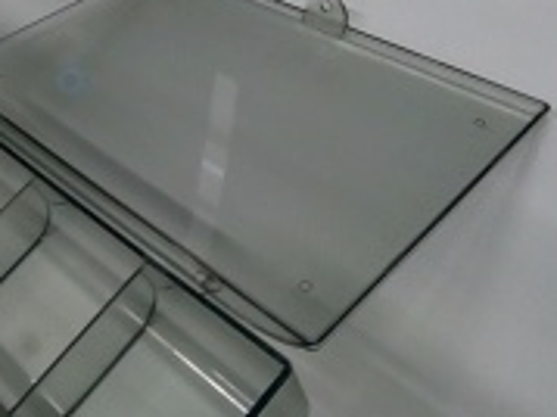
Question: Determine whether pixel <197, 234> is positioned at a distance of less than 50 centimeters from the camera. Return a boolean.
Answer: True

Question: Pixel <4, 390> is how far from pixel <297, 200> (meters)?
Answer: I'd say 0.116 meters.

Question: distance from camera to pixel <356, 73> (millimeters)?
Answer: I'd say 258 millimeters.

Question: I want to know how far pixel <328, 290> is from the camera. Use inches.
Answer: I'd say 8.5 inches.

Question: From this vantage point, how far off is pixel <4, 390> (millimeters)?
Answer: Depth: 216 millimeters.

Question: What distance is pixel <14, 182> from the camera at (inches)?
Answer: Roughly 10.3 inches.

